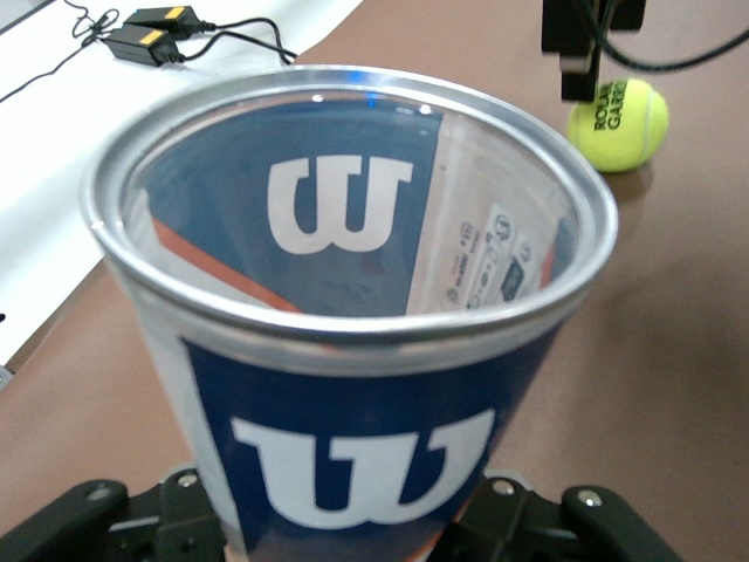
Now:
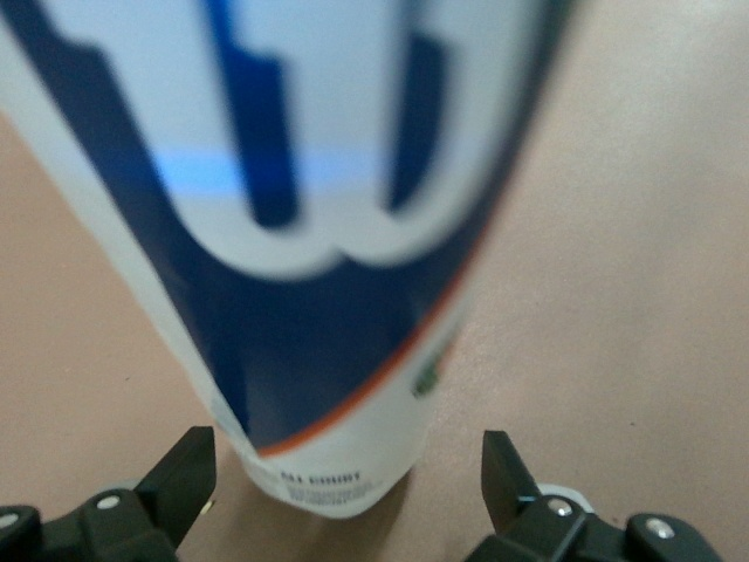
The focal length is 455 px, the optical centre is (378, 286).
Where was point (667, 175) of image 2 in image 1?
[716, 196]
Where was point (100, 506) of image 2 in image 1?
on the gripper
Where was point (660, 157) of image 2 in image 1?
[705, 178]
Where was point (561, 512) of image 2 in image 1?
on the gripper
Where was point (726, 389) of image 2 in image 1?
out of view
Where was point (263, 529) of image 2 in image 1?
out of view
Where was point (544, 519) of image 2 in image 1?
on the gripper
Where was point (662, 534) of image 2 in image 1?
on the gripper
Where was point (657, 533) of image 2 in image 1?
on the gripper
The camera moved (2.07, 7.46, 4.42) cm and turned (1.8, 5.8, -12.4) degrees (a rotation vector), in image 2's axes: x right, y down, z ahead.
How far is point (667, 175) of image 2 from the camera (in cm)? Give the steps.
Match in image 1: (716, 196)
Lens distortion: small
Corrected for the turn = (716, 196) rotated by (-1.8, -5.8, 12.4) degrees = (658, 281)
Shift in y = 281 − 175 = 106 px
Pixels from centre = 281 − 286 = -5 px
Depth = (focal length × move down − pixels from centre × move ahead) ÷ shift = (455 × 7.46 − (-5) × 4.42) ÷ 106 = (3394.3 − (-22.1)) ÷ 106 = 3416.4 ÷ 106 = 32.2 cm
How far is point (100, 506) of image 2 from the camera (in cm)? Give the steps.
Match in image 1: it moves with the camera, so can't triangulate
Estimated depth ≈ 10.2 cm
